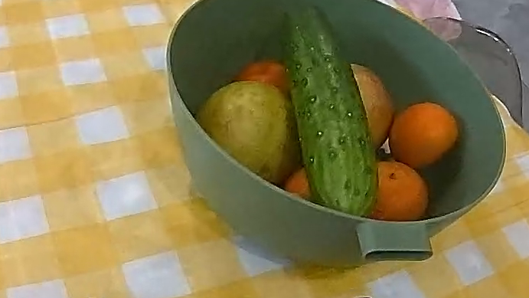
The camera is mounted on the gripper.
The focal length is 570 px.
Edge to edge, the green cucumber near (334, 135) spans 1.4 inches.
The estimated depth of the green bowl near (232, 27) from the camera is 13.4 inches.
